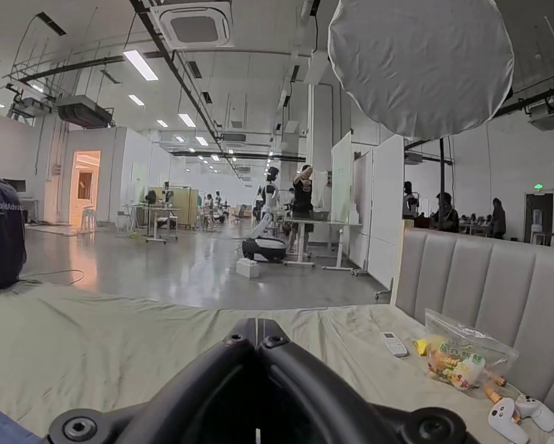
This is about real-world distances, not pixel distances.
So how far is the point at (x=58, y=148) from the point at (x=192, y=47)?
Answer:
Somewhere around 5.48 m.
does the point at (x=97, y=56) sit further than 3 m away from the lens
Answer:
Yes
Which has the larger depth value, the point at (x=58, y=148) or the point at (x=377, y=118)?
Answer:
Probably the point at (x=58, y=148).
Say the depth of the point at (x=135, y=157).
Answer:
About 6.52 m from the camera.
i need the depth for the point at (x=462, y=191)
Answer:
Somewhere near 6.68 m.
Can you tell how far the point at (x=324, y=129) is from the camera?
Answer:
5.90 m or so.
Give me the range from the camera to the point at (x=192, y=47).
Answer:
3.15 m, roughly.
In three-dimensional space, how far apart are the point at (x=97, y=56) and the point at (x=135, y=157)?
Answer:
Roughly 3.08 m.
